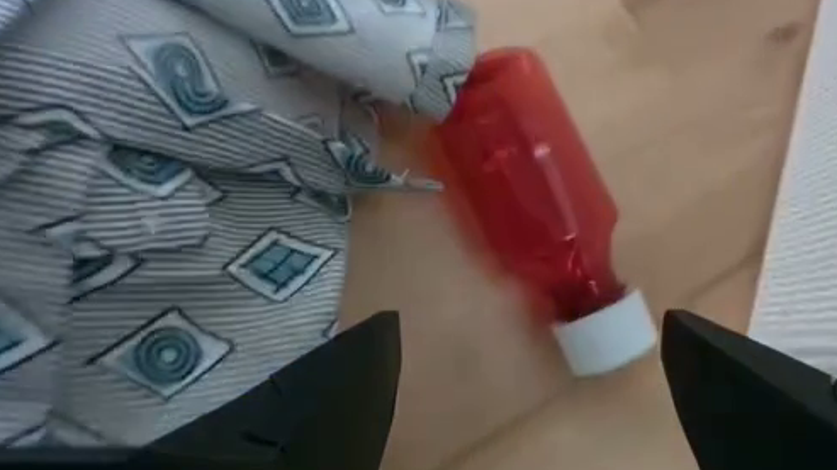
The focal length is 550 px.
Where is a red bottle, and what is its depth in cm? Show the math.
Position in the image: (535, 202)
Endpoints: (476, 248), (605, 184)
Apparent size = √((605 − 476)² + (248 − 184)²) = 144 px
True size ≈ 4.8 cm
Depth = focal length × true size ÷ apparent size = 550 × 4.8 ÷ 144 = 18.3 cm
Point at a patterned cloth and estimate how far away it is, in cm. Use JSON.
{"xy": [158, 126], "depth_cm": 11.0}
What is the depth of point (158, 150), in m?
0.111
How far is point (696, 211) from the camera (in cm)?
21.0
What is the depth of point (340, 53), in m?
0.139
